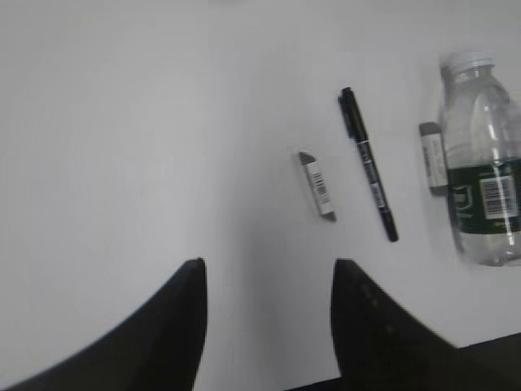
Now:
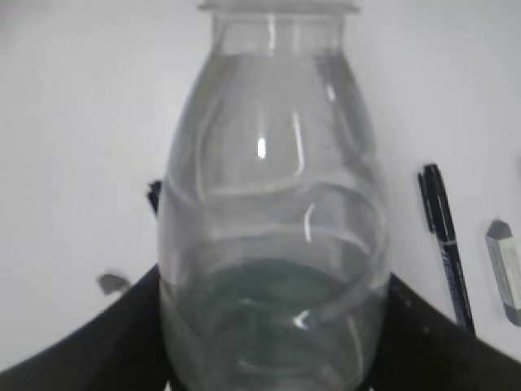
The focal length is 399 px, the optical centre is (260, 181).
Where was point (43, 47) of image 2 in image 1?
out of view
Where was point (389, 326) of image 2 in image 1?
on the gripper
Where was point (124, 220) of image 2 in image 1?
[322, 115]
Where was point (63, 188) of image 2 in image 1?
[281, 87]
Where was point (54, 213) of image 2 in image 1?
[273, 105]
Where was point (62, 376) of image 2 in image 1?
on the gripper
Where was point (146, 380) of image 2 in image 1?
on the gripper
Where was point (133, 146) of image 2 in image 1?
[333, 60]
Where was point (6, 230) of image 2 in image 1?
[237, 116]
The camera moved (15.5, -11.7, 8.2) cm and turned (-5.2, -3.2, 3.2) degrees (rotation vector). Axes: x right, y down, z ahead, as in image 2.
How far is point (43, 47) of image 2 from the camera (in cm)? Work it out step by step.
Same point in image 1: out of view, so can't triangulate
Estimated depth: about 24.1 cm
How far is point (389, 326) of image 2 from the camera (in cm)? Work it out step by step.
Same point in image 1: it moves with the camera, so can't triangulate
Estimated depth: about 9.2 cm
